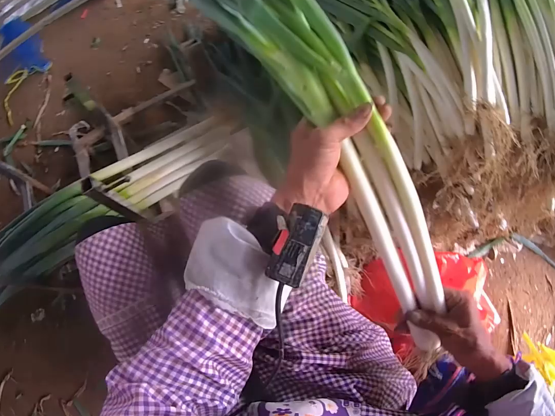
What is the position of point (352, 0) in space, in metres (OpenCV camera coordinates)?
(0.177, -0.484, 0.610)

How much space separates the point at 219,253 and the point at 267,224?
0.173 ft

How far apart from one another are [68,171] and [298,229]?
112.0 centimetres

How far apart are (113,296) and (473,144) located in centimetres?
64.4

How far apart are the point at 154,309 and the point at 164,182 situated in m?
0.375

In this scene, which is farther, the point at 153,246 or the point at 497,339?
the point at 497,339

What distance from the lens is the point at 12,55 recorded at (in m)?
1.170

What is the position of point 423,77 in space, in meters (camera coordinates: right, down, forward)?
(0.317, -0.280, 0.590)

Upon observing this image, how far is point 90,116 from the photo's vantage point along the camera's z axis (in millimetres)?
699

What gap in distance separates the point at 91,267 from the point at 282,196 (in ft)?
0.855

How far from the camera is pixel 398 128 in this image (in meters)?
0.632

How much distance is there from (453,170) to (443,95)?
0.157 m

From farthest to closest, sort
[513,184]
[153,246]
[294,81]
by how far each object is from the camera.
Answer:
[513,184] → [153,246] → [294,81]

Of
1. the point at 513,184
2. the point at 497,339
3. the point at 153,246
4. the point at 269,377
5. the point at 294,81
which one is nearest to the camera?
the point at 294,81

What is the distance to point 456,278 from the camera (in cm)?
70.3

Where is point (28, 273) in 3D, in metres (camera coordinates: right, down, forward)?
(-0.604, 0.159, 0.581)

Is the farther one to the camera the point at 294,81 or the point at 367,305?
the point at 367,305

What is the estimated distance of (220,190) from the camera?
15.17 inches

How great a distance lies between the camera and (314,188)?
0.304m

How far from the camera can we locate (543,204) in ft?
1.843

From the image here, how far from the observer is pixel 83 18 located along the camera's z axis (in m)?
1.185

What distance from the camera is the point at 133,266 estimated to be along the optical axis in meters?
0.370
